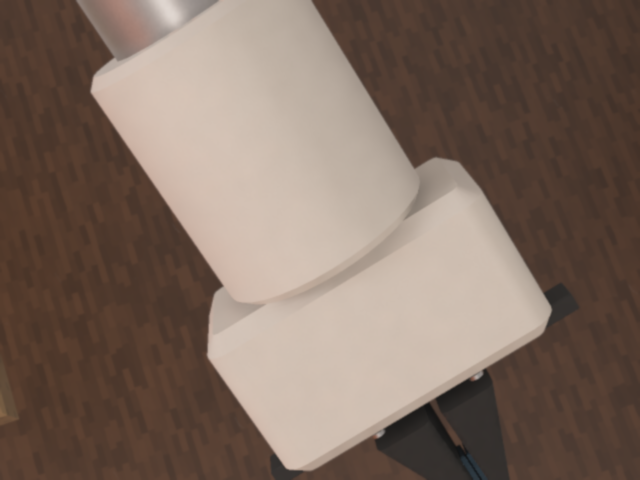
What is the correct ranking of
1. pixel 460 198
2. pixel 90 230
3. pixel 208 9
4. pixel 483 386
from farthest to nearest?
1. pixel 90 230
2. pixel 483 386
3. pixel 460 198
4. pixel 208 9

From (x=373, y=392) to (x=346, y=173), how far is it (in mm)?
67

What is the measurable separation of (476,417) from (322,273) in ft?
0.236

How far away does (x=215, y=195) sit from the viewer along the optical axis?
0.325m

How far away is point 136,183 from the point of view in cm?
151.2

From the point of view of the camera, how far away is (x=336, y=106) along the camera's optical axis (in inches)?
12.87

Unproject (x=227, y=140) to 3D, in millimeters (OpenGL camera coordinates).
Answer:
(-24, 26, -317)

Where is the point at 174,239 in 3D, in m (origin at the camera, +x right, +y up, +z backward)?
(-0.181, 0.001, -1.495)

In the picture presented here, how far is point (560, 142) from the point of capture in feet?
4.994

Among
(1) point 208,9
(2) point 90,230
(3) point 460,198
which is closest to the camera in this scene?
(1) point 208,9

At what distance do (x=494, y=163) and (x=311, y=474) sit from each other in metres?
0.449

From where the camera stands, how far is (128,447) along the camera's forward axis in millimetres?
1437

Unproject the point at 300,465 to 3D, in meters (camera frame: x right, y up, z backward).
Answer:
(-0.006, -0.067, -0.355)

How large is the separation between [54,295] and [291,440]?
117.2 centimetres

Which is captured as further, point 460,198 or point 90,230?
point 90,230

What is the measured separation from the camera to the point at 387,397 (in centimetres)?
35.0

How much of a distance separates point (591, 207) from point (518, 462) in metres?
0.331

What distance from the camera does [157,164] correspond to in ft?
1.084

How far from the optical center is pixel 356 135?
1.083 feet

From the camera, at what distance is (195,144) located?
0.319 meters

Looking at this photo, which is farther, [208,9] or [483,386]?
[483,386]

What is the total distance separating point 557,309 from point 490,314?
0.105 ft
